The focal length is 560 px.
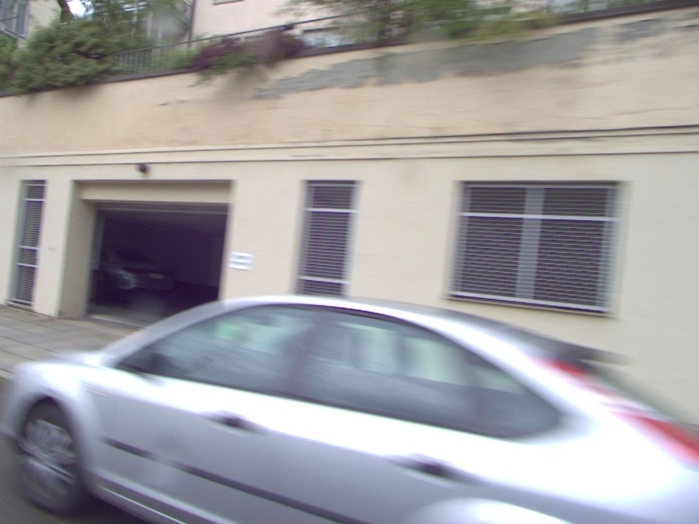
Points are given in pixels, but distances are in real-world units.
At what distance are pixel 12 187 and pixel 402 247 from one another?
8441mm

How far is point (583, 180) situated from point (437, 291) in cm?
196

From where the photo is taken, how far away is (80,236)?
1020cm

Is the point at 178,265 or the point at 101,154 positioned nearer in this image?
the point at 101,154

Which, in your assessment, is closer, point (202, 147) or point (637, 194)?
point (637, 194)

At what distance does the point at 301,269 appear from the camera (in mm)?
7901

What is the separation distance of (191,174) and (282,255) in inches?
85.0

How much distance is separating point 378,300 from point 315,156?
7.01ft

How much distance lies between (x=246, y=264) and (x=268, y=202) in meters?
0.95

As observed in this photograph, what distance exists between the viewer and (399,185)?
24.0 feet

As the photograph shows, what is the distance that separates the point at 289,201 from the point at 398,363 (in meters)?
4.92

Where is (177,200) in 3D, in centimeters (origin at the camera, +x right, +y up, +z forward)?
(-289, 100, 916)

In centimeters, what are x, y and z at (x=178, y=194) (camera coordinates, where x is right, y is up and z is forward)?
(-287, 109, 917)

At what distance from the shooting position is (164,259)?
20797mm

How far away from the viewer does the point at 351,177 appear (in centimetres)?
757

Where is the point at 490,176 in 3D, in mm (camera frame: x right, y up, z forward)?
(1627, 968, 6885)

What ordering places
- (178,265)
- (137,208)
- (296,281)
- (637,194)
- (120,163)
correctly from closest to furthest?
(637,194) → (296,281) → (120,163) → (137,208) → (178,265)

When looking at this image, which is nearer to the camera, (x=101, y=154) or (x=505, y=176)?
(x=505, y=176)

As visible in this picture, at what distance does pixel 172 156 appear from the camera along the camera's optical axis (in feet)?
29.3

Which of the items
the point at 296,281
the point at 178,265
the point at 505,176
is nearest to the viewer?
the point at 505,176

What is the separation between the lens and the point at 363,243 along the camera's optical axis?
7.44 meters

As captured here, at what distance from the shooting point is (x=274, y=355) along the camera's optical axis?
427 centimetres

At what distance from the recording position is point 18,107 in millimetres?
10828
